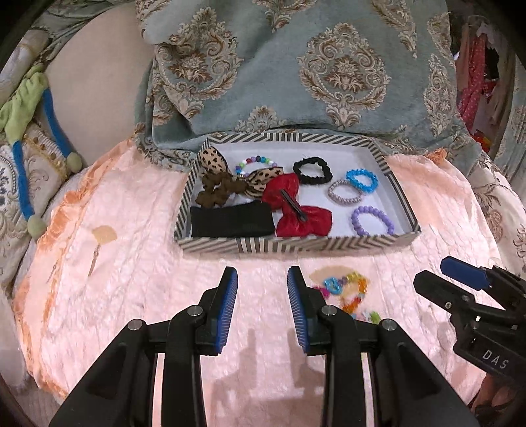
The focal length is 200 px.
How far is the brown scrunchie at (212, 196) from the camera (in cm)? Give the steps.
Physical size ≈ 6.1 cm
Edges: (203, 190), (246, 188)
Apparent size = √((246 − 203)² + (190 − 188)²) = 43 px
Distance = focal length × physical size / apparent size = 200 × 6.1 / 43 = 28.4 cm
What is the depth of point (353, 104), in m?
0.347
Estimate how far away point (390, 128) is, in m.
0.361
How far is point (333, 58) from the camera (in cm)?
29.9
